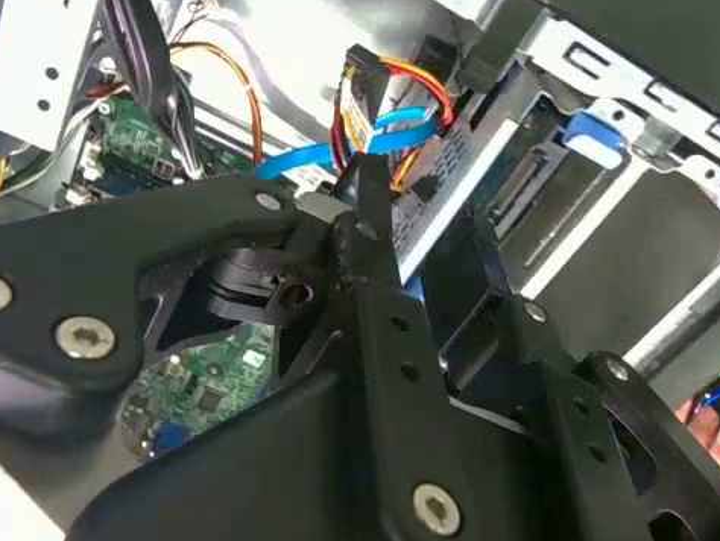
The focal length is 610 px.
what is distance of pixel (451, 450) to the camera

roughly 7.2 cm

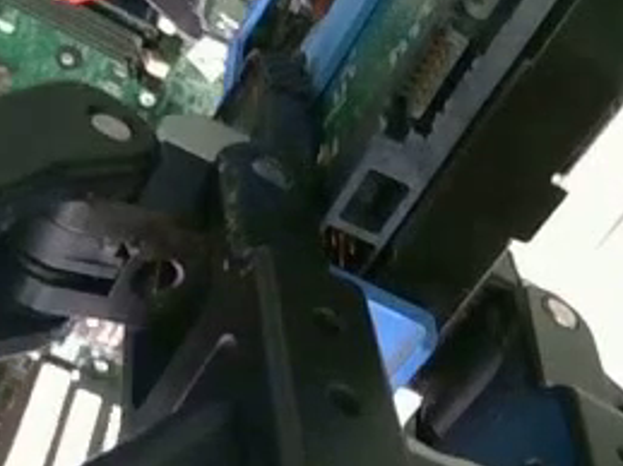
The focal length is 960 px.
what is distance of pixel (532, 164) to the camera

roughly 11.3 cm

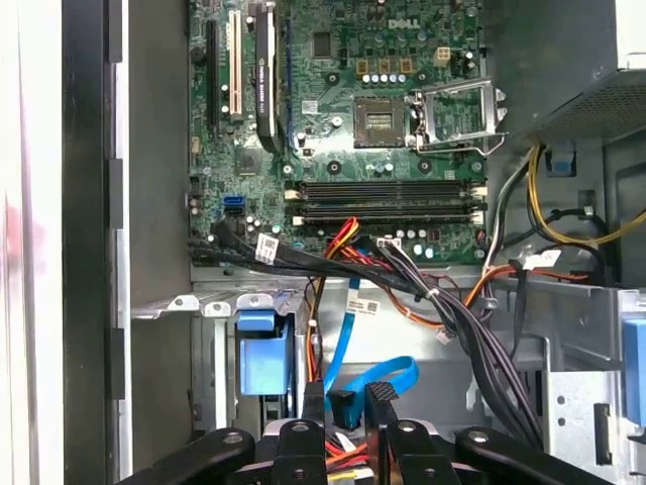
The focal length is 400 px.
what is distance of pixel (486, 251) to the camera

roughly 32.6 cm

